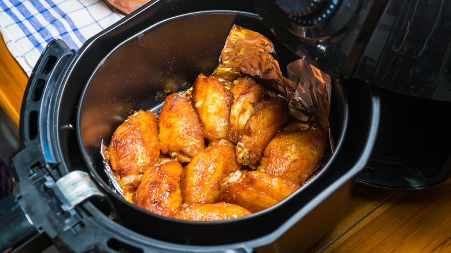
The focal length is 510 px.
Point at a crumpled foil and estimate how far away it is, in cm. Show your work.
Pixel: (268, 69)
Opposite edges: (225, 41), (329, 108)
Apparent size = √((329 - 225)² + (108 - 41)²) = 124 px
Physical size ≈ 11.5 cm
Distance from the camera = focal length · physical size / apparent size = 510 · 11.5 / 124 = 47.3 cm
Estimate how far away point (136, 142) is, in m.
0.443
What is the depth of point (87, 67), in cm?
43.3
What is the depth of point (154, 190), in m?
0.407
